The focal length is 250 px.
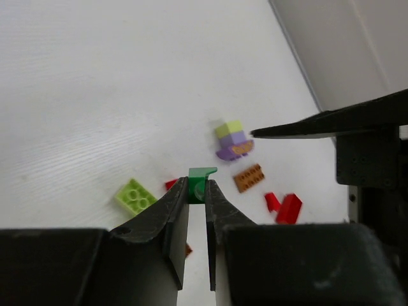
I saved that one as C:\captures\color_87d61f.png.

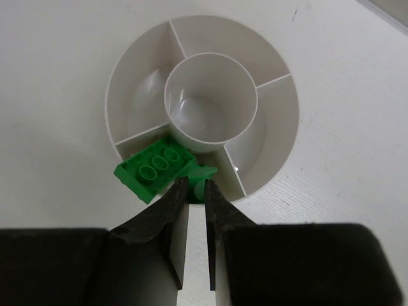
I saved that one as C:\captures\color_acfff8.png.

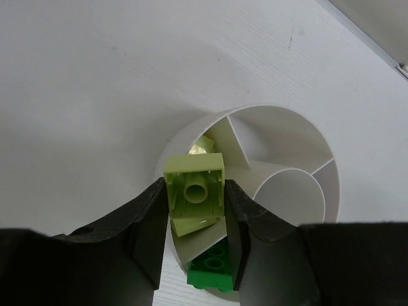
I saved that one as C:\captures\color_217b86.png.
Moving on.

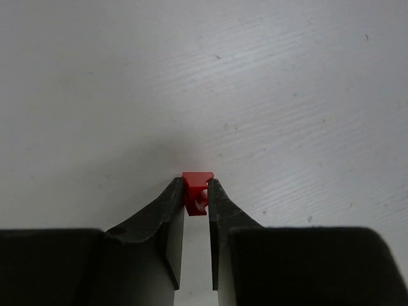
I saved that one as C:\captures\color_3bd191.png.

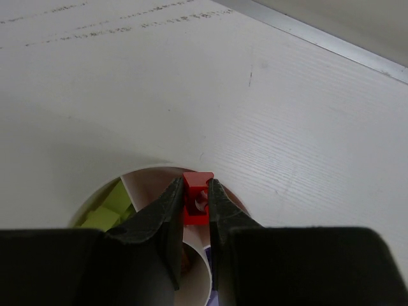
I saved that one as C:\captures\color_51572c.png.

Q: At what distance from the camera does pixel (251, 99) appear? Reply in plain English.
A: Its depth is about 281 mm.
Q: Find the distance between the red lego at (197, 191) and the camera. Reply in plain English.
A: 139 mm or so.
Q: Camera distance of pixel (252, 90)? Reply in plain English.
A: Looks like 282 mm.
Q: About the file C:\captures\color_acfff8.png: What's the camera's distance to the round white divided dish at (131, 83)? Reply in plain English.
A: Maybe 223 mm.
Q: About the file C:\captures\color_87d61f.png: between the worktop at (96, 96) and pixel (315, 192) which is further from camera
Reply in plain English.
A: Pixel (315, 192) lies farther out.
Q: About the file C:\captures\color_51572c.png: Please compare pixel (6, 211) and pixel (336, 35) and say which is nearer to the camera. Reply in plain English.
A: Pixel (6, 211) is nearer the lens.
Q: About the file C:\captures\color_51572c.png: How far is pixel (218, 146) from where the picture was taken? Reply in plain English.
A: About 277 mm.
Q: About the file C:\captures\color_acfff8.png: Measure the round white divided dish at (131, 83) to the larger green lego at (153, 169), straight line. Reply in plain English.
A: Close to 92 mm.
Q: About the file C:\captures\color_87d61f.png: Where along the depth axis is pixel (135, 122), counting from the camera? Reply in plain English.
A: Maybe 344 mm.
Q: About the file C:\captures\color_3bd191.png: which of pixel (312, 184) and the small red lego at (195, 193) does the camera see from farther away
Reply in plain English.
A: Pixel (312, 184).
